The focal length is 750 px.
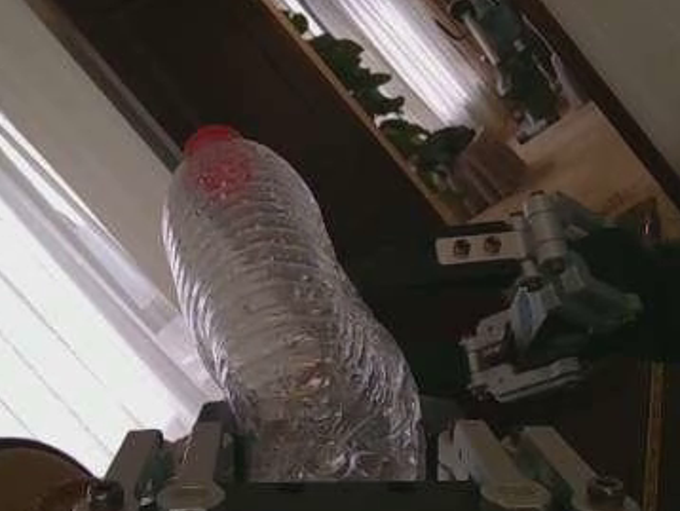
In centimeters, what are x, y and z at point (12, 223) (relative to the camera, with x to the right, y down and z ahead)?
(-130.1, -12.9, 289.2)

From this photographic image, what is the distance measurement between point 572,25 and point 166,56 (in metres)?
1.379

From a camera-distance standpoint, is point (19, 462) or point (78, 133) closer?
point (19, 462)

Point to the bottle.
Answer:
[285,331]

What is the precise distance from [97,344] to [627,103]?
6.997 feet

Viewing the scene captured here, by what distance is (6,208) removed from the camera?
2907 millimetres

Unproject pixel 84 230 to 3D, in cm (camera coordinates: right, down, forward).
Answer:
(-108.8, -10.7, 312.5)

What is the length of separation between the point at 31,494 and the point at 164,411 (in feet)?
3.948

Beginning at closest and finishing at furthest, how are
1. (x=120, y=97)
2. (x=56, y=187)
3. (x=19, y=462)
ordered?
1. (x=19, y=462)
2. (x=120, y=97)
3. (x=56, y=187)

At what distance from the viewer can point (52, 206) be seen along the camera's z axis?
10.093ft

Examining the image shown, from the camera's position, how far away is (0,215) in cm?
287.5

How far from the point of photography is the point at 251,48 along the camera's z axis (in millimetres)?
2649

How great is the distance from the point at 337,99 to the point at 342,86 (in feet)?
0.695

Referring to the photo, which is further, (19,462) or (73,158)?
(73,158)

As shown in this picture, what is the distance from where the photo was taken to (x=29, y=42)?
2330 millimetres

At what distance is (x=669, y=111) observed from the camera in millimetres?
2564

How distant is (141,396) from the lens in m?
2.926

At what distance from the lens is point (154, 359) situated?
10.080ft
